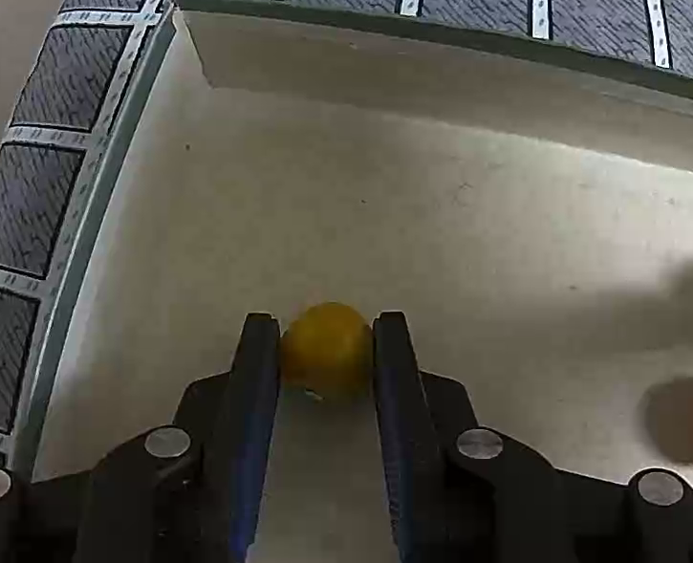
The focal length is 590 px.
[INFO] depth reading for the point at (589,205): 14 centimeters
[INFO] the point at (642,364) ↔ the point at (177,471) distance: 11 centimeters
[INFO] depth of the point at (642,364): 13 centimeters
[INFO] the point at (589,205) → the point at (299,557) length: 11 centimeters
[INFO] the point at (299,557) depth from viewpoint: 12 centimeters
[INFO] the point at (368,530) z distance from camera: 12 centimeters
